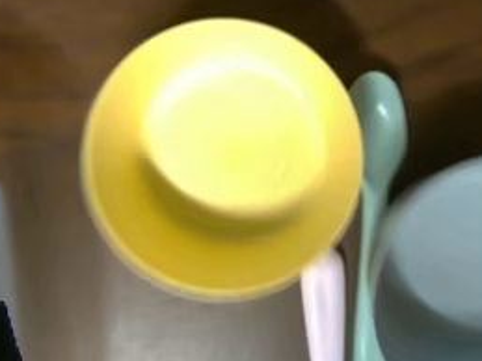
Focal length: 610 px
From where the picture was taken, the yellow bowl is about 29.9 centimetres away.
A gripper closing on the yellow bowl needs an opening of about 12.0 centimetres.
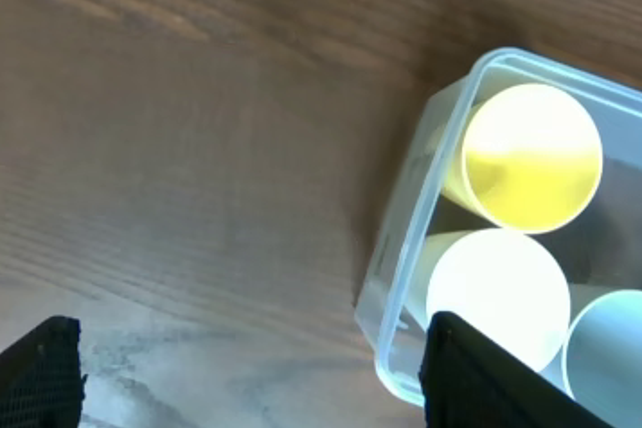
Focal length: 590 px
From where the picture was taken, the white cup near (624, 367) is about 33.0 centimetres away.
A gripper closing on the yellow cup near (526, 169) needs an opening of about 8.1 centimetres.
